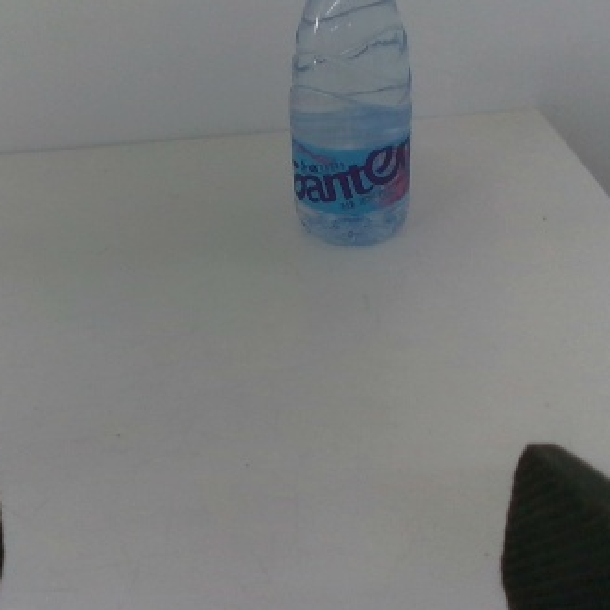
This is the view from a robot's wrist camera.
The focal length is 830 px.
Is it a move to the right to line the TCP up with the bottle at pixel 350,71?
yes
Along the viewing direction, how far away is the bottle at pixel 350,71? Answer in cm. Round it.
42
